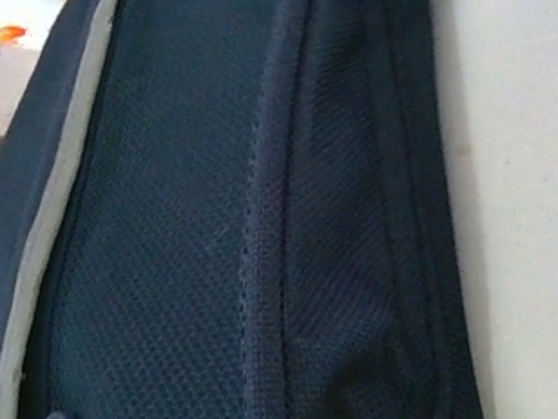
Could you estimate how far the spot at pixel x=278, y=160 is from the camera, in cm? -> About 10.1 centimeters from the camera.
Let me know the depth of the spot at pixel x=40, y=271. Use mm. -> It's about 158 millimeters away.
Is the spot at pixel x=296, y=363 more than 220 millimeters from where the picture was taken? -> no
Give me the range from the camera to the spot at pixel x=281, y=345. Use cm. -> It's about 8.8 centimeters away.
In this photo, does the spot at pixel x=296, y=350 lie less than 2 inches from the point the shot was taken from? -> no
